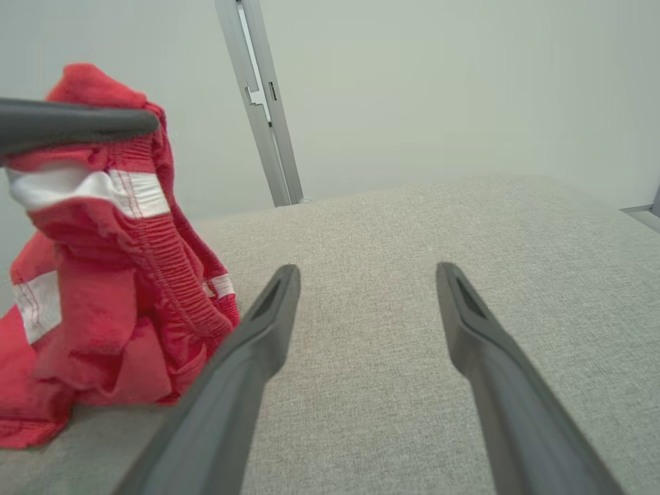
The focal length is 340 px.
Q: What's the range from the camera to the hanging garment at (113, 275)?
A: 0.181 m
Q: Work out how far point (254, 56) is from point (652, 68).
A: 0.881 m
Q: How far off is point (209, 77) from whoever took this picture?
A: 0.694 m
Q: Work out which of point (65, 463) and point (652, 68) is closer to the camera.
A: Point (65, 463)
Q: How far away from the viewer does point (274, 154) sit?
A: 0.782 m
